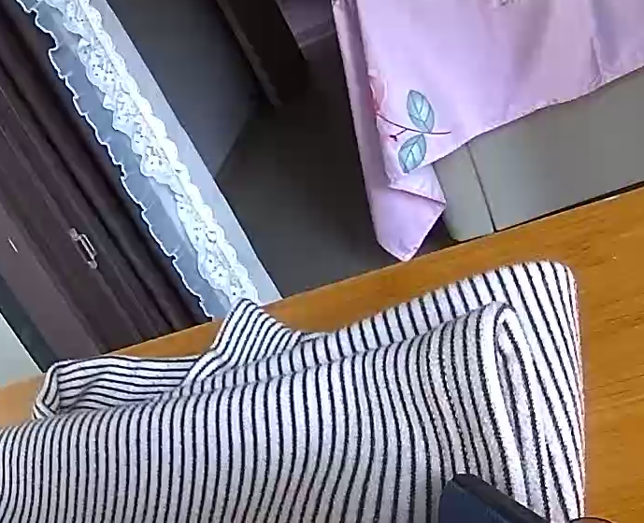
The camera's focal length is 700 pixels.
> Can you tell how far the spot at pixel 196,165 is from the camera?
0.85 m
> Am I right that the spot at pixel 297,170 is closer to the camera than the spot at pixel 529,181, or not?
no
> How far from the spot at pixel 285,52 is the spot at pixel 196,165?
2.62 m
> Tell me how far into the scene the spot at pixel 285,52 sits, measured from the camera.
3.30 m
> Which is at a greater distance from the camera, the spot at pixel 568,127 or the spot at pixel 174,30?
the spot at pixel 174,30
> Guess how far the spot at pixel 307,126 is from the lens.
2.59 m
> How far off is the spot at pixel 297,170 from the spot at pixel 568,127?
1.19 m
> Estimate the real-world distance between the spot at pixel 307,126 and the spot at pixel 174,30.
0.62 m
